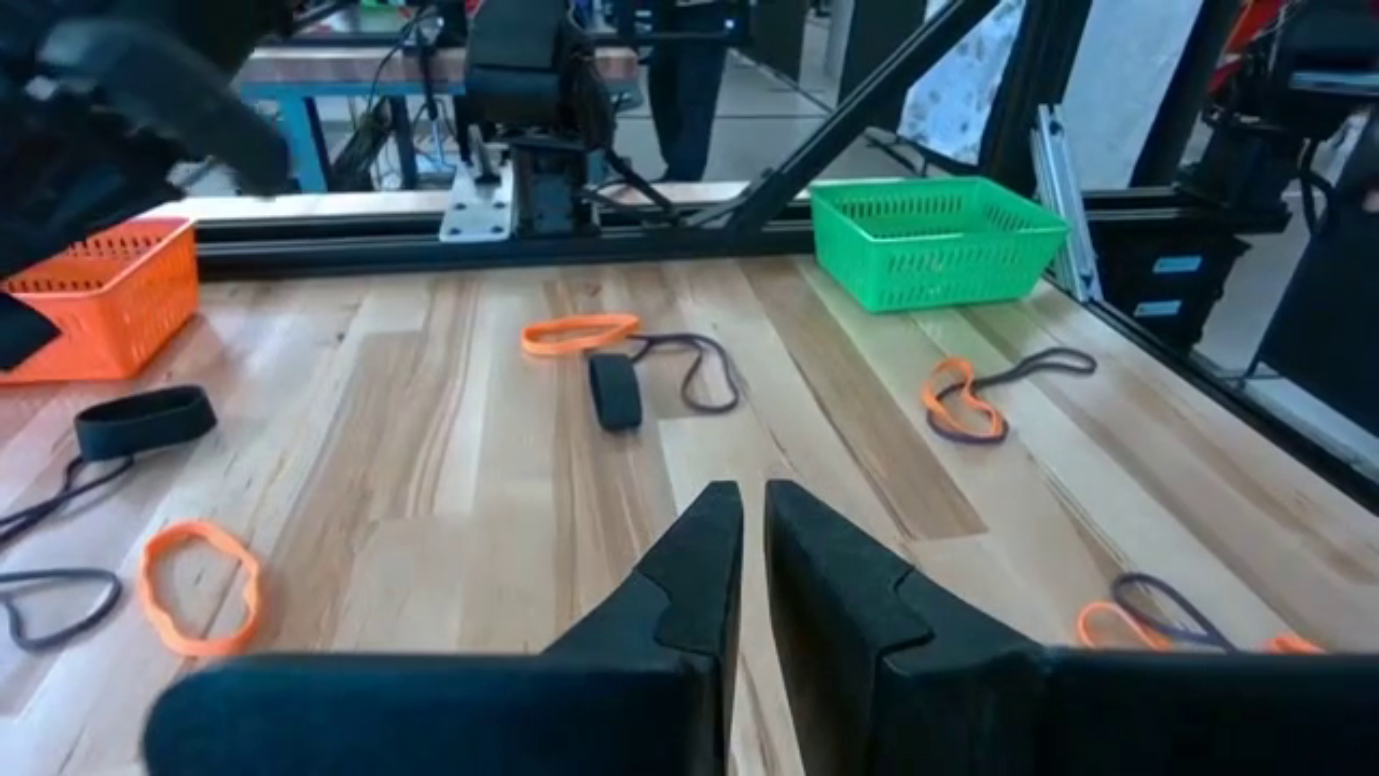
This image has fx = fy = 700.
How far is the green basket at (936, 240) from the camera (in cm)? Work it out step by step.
Real size ~ 16.3 cm
Edge pixels: (817, 249), (1065, 238)
Size in pixels = sqrt((1065 - 817)**2 + (249 - 238)**2) = 248 px
Distance = focal length * real size / size in pixels = 700 * 16.3 / 248 = 46.0 cm
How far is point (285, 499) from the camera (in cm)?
30.6
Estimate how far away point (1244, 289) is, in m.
2.358
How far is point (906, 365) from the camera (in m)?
0.415
